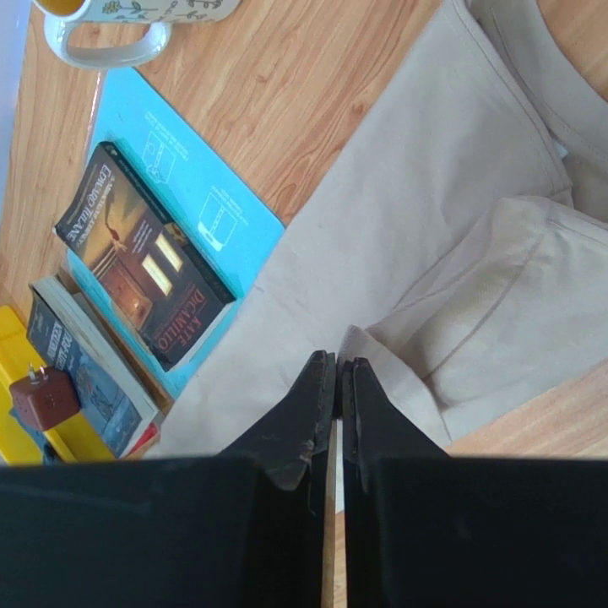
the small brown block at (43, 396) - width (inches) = 3
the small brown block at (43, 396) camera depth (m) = 0.67
